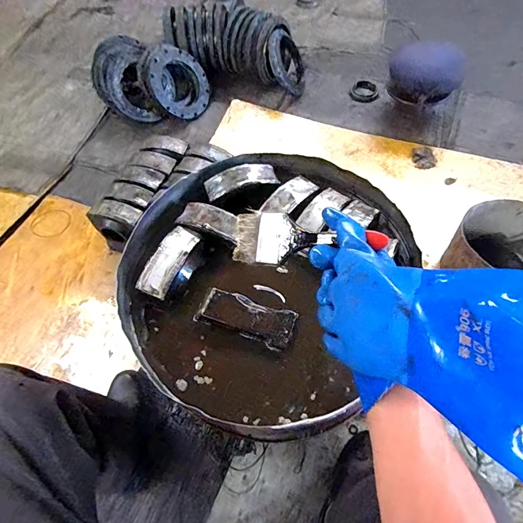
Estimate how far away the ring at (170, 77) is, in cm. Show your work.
Opposite edges: (148, 47), (203, 113)
Actual span across the view ~ 35.4 cm
Apparent span = sqrt((203 - 148)**2 + (113 - 47)**2) = 86 px
Focal length ~ 360 px
Distance = focal length * actual span / apparent span = 360 * 35.4 / 86 = 148.2 cm
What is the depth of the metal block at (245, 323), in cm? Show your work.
Opposite edges: (200, 305), (294, 334)
Actual span across the view ~ 18.4 cm
Apparent span = sqrt((294 - 200)**2 + (334 - 305)**2) = 98 px
Distance = focal length * actual span / apparent span = 360 * 18.4 / 98 = 67.6 cm
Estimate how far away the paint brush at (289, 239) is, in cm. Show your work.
Opposite edges: (236, 239), (390, 239)
Actual span across the view ~ 20.4 cm
Apparent span = 390 - 236 = 154 px
Distance = focal length * actual span / apparent span = 360 * 20.4 / 154 = 47.7 cm
